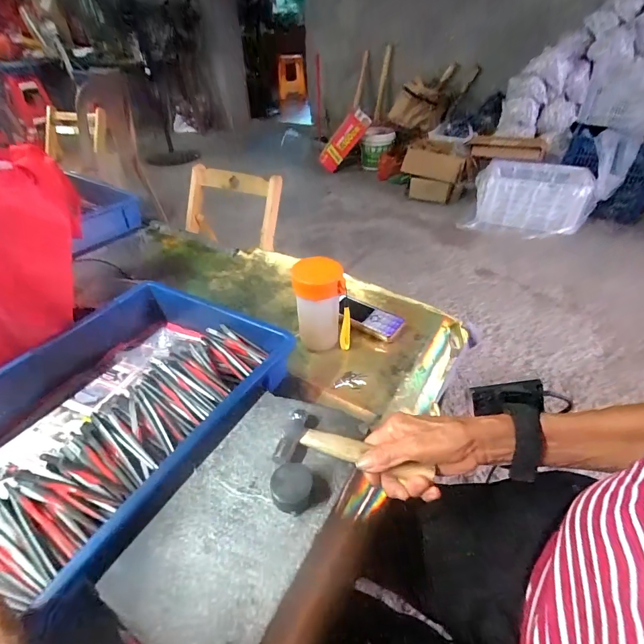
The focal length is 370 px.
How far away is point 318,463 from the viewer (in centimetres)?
37.1

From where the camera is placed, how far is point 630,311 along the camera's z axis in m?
1.529

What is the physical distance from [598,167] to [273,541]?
2.428 meters

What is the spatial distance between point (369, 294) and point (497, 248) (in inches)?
61.18

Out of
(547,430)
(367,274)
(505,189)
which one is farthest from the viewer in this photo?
(505,189)

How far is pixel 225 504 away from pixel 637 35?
9.020 ft

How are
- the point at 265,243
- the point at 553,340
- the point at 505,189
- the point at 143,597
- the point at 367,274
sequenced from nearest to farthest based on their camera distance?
the point at 143,597, the point at 265,243, the point at 553,340, the point at 367,274, the point at 505,189

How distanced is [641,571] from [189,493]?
0.332m

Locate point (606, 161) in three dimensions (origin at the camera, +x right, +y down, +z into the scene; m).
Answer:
(1.485, -0.838, 1.952)

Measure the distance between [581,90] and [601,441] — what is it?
2486 mm

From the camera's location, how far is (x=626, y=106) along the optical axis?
6.281 feet

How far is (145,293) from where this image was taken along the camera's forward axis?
1.898ft

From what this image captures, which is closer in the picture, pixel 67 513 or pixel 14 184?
pixel 67 513

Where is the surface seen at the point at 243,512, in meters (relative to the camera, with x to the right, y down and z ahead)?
(-0.070, 0.171, 0.335)

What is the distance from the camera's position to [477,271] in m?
1.770

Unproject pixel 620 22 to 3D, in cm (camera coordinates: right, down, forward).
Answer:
(151.7, -152.3, 190.3)

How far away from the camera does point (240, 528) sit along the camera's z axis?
32.4 cm

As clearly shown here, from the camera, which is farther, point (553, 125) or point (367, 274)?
point (553, 125)

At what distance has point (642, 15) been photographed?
183.6 cm

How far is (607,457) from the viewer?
320mm

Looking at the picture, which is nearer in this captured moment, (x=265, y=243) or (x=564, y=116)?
(x=265, y=243)

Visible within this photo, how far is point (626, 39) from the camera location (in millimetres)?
1892

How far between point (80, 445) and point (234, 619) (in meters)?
0.222
